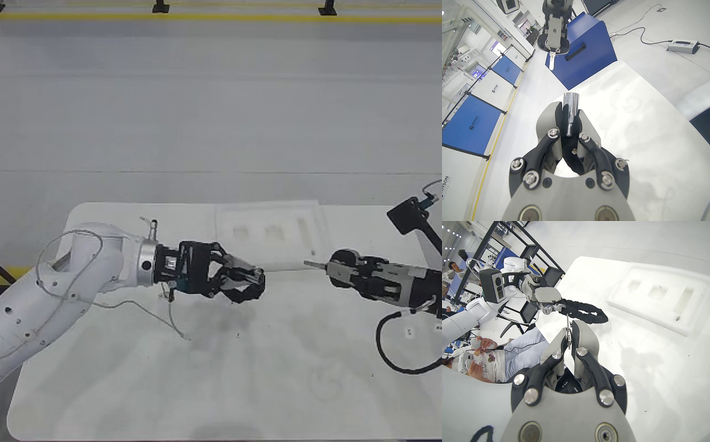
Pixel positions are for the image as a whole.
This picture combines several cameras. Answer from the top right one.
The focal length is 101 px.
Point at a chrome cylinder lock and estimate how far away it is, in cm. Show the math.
Pixel: (571, 110)
Endpoints: (567, 136), (571, 92)
Apparent size = sqrt((571 - 567)**2 + (136 - 92)**2) = 44 px
Real size ~ 5.1 cm
Distance from the camera = focal length * real size / apparent size = 101 * 5.1 / 44 = 11.7 cm
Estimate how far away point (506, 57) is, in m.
4.44
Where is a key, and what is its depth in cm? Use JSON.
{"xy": [551, 61], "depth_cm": 17.6}
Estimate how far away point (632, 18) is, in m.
1.89
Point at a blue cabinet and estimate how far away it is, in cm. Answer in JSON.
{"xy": [588, 52], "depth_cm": 60.3}
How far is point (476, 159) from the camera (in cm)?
220.0
